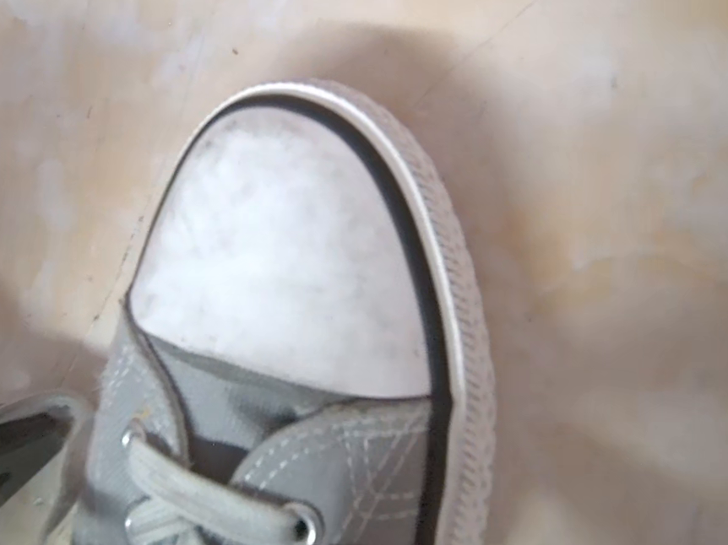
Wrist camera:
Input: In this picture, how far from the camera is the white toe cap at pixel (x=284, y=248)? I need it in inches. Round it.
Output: 4 inches
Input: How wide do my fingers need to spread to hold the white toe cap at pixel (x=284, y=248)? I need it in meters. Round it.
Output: 0.06 meters
